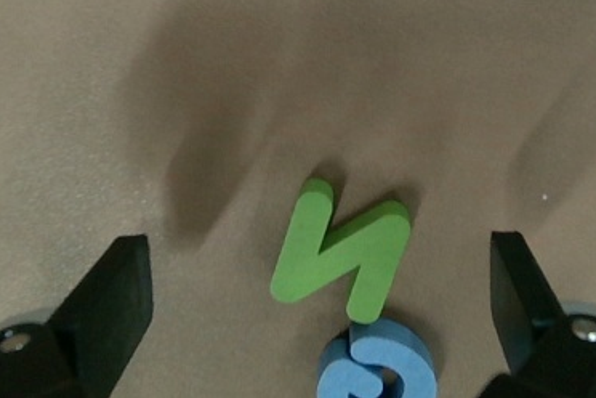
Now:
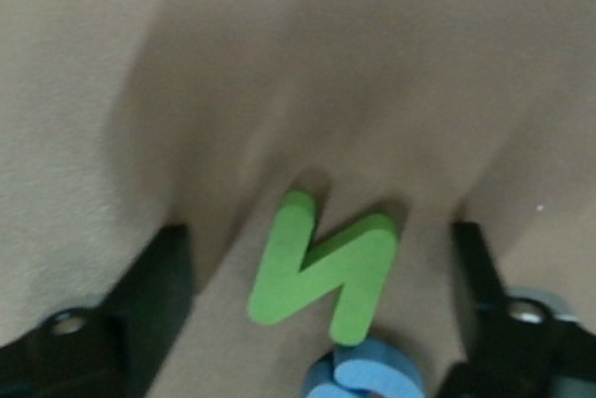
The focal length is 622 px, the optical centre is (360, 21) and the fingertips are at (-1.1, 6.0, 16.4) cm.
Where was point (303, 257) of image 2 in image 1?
[322, 241]
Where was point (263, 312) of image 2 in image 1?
[284, 291]
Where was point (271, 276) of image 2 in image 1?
[292, 258]
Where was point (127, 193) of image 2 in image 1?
[157, 178]
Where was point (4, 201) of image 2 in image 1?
[44, 184]
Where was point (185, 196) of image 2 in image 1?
[210, 181]
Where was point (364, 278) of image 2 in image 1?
[379, 261]
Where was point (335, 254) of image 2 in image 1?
[352, 238]
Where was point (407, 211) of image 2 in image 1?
[420, 198]
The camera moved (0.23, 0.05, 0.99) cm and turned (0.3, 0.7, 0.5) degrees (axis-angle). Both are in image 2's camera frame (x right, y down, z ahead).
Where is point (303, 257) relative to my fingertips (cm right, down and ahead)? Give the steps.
In image 1: (322, 241)
Lens distortion: small
Corrected for the turn = (322, 241) rotated by (-0.3, -0.7, -0.5) degrees = (316, 245)
Parallax in x = 316 - 303 = 13 px
Pixels from centre = 316 - 360 = -44 px
Depth = (focal length * move right - pixels from centre * move ahead) / parallax = (622 * 0.23 - (-44) * 0.99) / 13 = (143.06 - (-43.56)) / 13 = 186.62 / 13 = 14.4 cm
Right of the camera = (x - centre x) * depth / focal length = (303 - 360) * 14.4 / 622 = -1.3 cm
Down from the camera = (y - centre y) * depth / focal length = (257 - 21) * 14.4 / 622 = 5.5 cm
From the fingertips = (right, down, depth) - fingertips = (-1.3, 5.5, 14.4) - (-1.1, 6.0, 16.4) = (-0.2, -0.5, -2.0) cm
Between the fingers? yes
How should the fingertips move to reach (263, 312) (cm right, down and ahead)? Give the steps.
In image 1: (284, 291)
Lens distortion: small
Corrected for the turn = (284, 291) rotated by (-0.3, -0.7, -0.5) degrees = (278, 296)
Parallax in y = 296 - 312 = -16 px
Pixels from centre = 296 - 21 = 275 px
Depth = (focal length * move down - pixels from centre * move ahead) / parallax = (622 * 0.05 - 275 * 0.99) / (-16) = (31.1 - 272.25) / (-16) = -241.15 / (-16) = 15.1 cm
Right of the camera = (x - centre x) * depth / focal length = (263 - 360) * 15.1 / 622 = -2.4 cm
Down from the camera = (y - centre y) * depth / focal length = (312 - 21) * 15.1 / 622 = 7.1 cm
From the fingertips = (right, down, depth) - fingertips = (-2.4, 7.1, 15.1) - (-1.1, 6.0, 16.4) = (-1.3, 1.1, -1.3) cm
Between the fingers? yes
